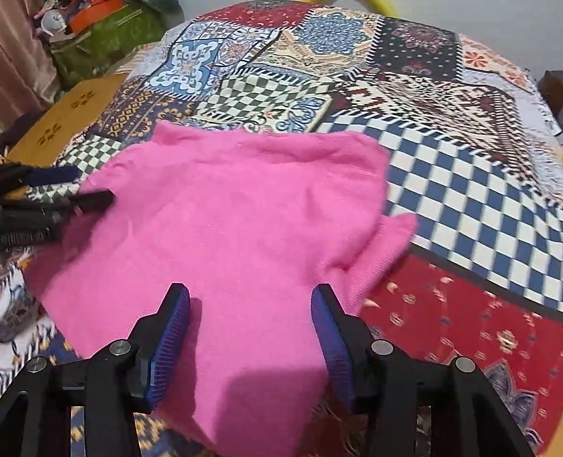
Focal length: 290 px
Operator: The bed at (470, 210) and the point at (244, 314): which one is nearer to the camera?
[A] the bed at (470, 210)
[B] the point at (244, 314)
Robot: [B] the point at (244, 314)
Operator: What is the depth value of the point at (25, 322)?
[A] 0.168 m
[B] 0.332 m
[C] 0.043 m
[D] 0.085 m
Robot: [A] 0.168 m
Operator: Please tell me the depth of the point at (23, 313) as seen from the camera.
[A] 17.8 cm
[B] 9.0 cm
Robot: [A] 17.8 cm
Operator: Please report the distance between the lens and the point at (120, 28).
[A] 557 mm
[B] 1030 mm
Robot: [B] 1030 mm
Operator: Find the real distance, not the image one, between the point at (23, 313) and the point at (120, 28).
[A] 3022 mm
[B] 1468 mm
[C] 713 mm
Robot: [B] 1468 mm
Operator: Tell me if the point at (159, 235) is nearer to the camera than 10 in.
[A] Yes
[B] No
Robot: [A] Yes
